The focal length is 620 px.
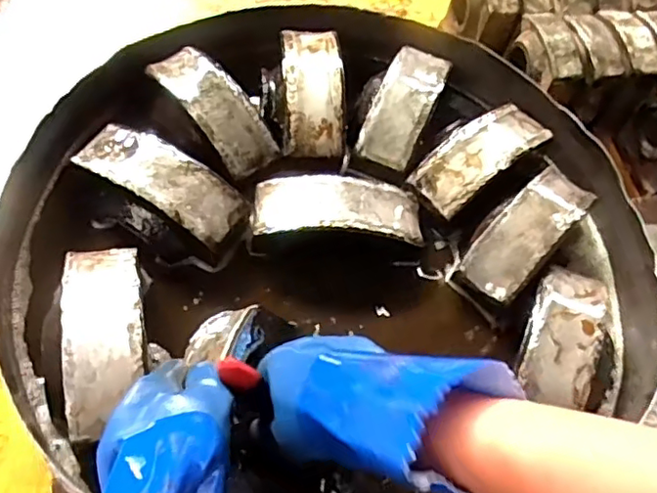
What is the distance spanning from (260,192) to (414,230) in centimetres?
15.1

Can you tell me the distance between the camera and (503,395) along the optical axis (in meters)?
0.349

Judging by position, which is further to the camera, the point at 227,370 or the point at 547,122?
the point at 547,122

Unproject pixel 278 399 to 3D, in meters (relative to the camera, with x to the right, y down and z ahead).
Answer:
(-0.034, 0.103, 0.415)

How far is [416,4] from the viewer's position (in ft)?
4.521

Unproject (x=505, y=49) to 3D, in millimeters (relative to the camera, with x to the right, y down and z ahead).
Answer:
(334, -371, 1168)

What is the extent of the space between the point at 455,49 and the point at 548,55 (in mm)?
456

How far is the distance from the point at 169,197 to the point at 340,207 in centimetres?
15.3

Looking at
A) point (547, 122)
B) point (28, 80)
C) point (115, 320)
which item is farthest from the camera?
point (28, 80)

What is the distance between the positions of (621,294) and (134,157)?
0.483 metres

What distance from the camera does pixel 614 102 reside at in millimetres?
1095

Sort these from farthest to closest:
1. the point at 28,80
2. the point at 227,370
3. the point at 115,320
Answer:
the point at 28,80, the point at 115,320, the point at 227,370

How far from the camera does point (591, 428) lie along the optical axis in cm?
31.6

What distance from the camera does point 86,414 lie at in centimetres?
44.3

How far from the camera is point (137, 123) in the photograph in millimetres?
651

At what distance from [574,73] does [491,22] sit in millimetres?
185

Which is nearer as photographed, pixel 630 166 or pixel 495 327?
pixel 495 327

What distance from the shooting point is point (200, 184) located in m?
0.557

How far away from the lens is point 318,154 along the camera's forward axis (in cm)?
62.1

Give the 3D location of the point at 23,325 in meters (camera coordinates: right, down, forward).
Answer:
(-0.264, 0.068, 0.529)

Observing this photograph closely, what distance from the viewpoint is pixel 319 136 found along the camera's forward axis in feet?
2.032

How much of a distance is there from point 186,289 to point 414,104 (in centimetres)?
29.7

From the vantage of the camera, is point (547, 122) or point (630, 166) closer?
point (547, 122)
